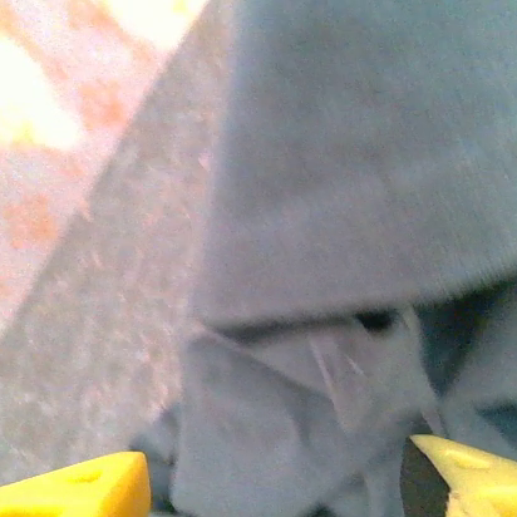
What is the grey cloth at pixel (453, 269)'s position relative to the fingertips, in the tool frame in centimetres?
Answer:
2.9 right, 3.9 up, 0.4 forward
